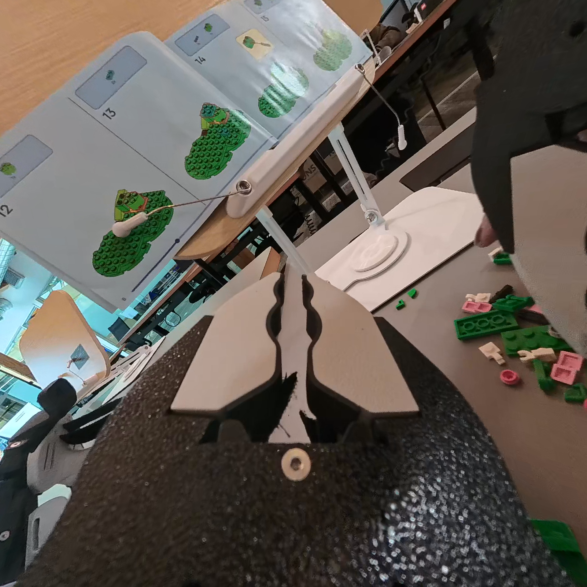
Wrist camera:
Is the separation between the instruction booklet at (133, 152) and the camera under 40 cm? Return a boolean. true
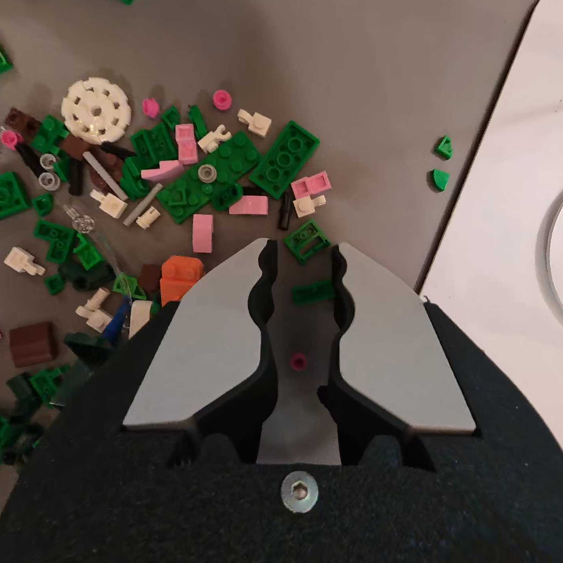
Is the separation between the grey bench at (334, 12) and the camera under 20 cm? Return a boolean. true
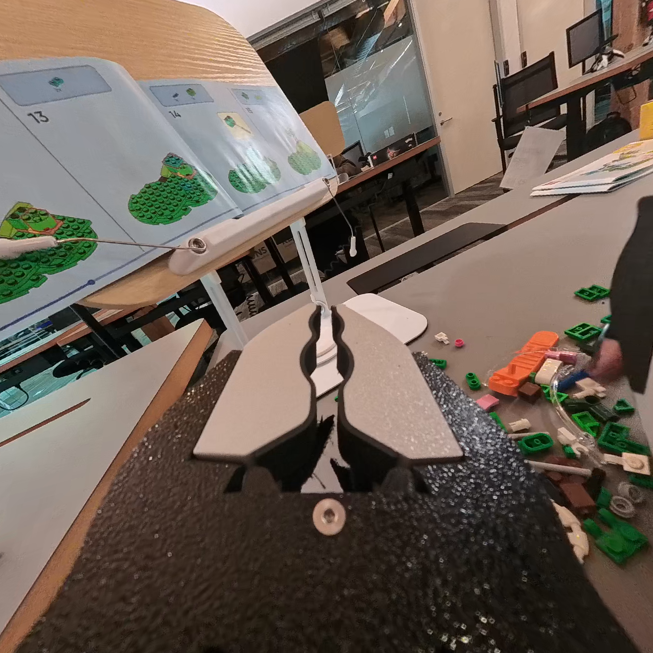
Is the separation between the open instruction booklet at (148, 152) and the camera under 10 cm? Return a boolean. false
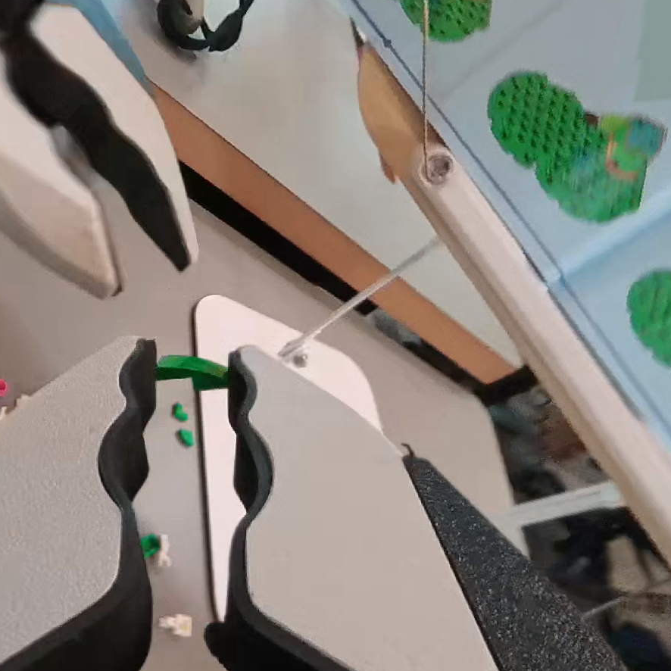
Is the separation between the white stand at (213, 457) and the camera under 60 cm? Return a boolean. true
